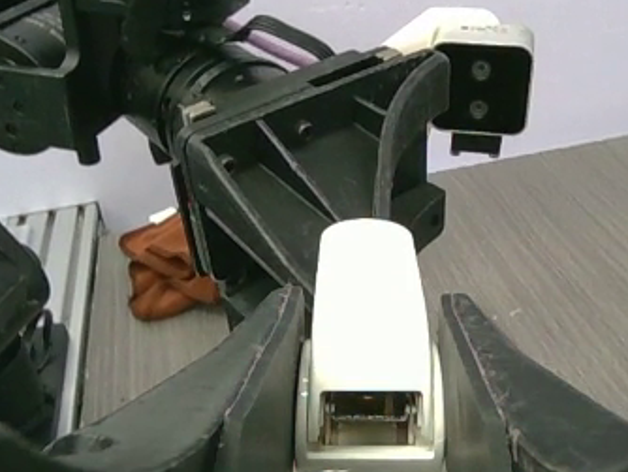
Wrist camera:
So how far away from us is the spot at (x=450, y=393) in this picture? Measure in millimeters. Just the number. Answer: 129
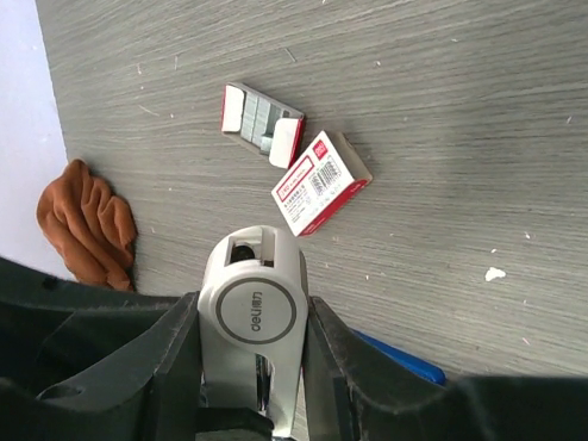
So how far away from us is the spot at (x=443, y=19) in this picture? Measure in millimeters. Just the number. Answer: 241
